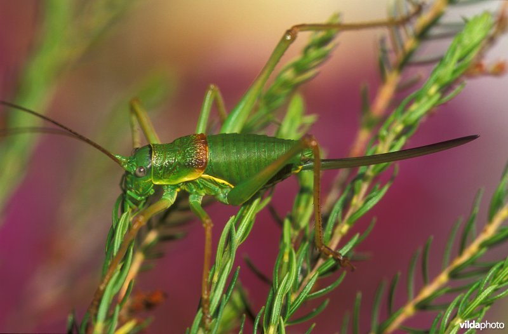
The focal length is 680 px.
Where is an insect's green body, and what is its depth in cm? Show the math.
Location: (208, 164)
Edge pixels: (126, 174), (311, 152)
Apparent size = √((311 − 126)² + (174 − 152)²) = 186 px
Physical size ≈ 2.6 cm
Depth = focal length × physical size ÷ apparent size = 680 × 2.6 ÷ 186 = 9.5 cm
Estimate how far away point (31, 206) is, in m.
0.12
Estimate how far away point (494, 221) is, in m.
0.07
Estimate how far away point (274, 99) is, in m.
0.09
